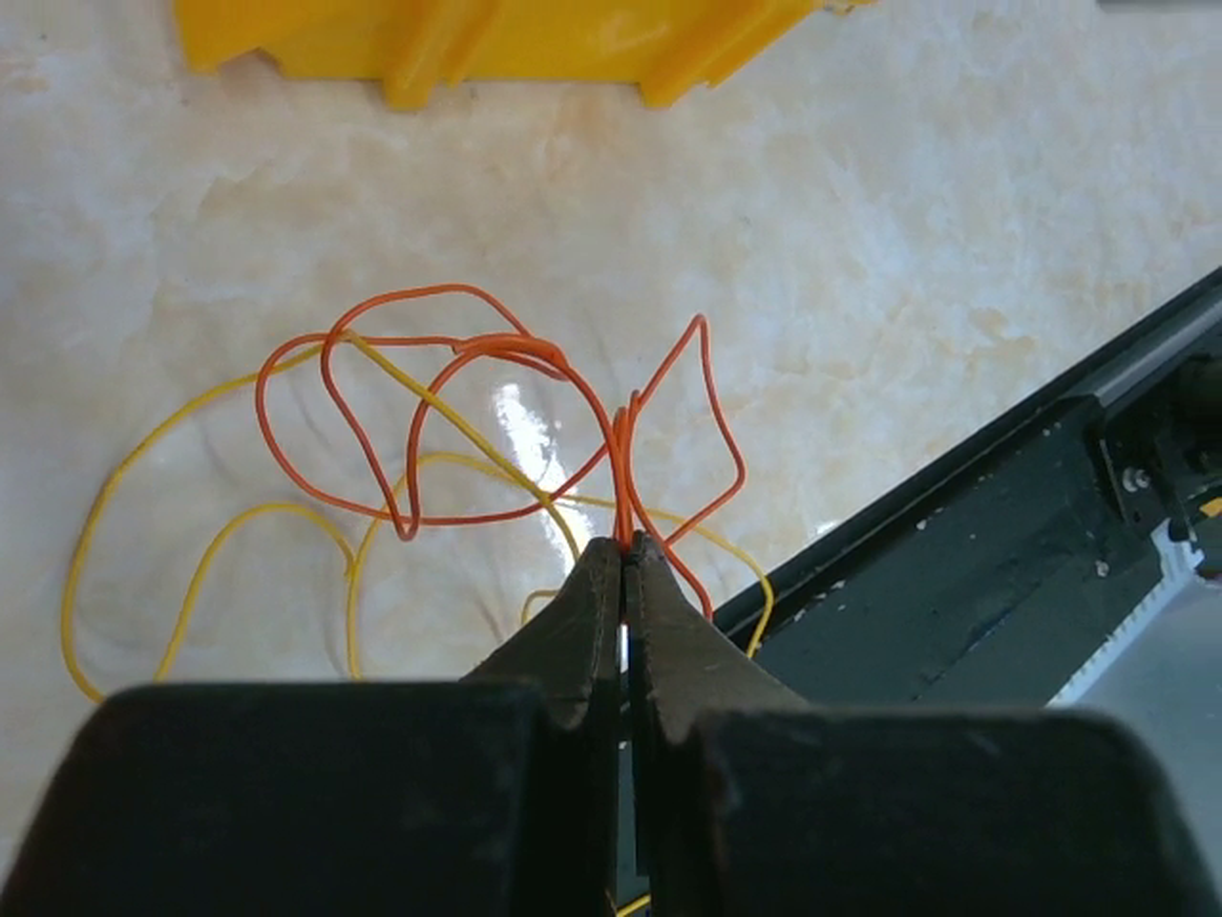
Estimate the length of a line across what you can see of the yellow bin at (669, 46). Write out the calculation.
Real size ≈ 15.5 cm
Edge pixels: (186, 54), (755, 54)
Size in pixels = 755 − 186 = 569 px
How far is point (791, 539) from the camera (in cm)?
29.1
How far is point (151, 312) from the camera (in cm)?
19.0
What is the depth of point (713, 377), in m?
0.275
